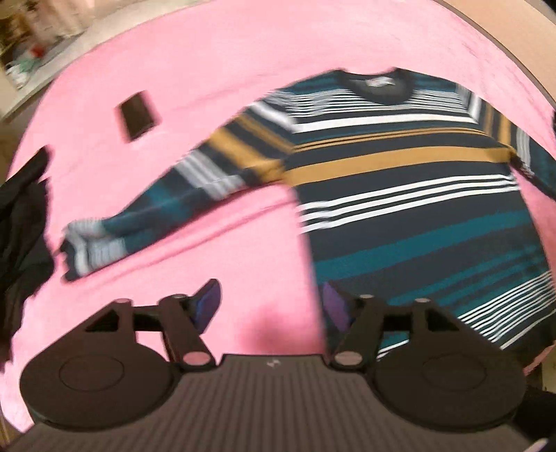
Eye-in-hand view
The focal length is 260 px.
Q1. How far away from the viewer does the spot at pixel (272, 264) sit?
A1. About 325 millimetres.

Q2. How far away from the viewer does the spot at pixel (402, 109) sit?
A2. About 399 millimetres.

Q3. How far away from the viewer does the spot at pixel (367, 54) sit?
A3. About 490 millimetres.

